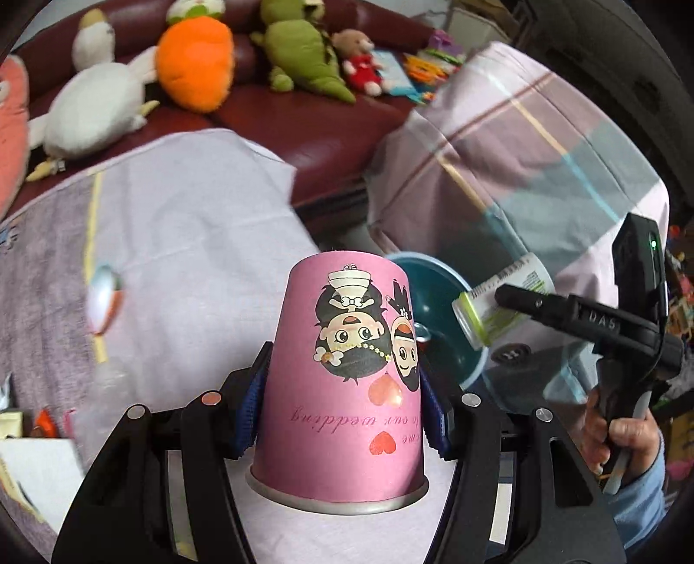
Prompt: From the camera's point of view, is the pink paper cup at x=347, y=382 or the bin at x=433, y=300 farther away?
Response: The bin is more distant.

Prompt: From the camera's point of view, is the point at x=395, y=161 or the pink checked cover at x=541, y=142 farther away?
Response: The point at x=395, y=161 is more distant.

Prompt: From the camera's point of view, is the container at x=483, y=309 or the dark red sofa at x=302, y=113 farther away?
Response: The dark red sofa is more distant.

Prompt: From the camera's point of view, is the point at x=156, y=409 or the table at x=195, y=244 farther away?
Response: The table at x=195, y=244 is more distant.

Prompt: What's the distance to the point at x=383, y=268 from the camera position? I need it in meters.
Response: Maybe 0.104 meters.

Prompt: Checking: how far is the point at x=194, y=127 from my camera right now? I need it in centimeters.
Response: Estimated at 50.6 centimeters.

